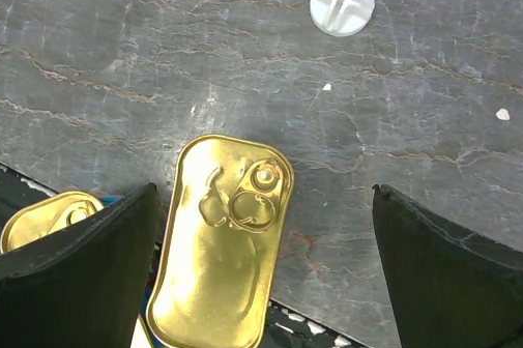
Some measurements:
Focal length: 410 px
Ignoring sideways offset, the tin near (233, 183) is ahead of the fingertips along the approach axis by 2.6 cm.
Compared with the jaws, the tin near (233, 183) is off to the left.
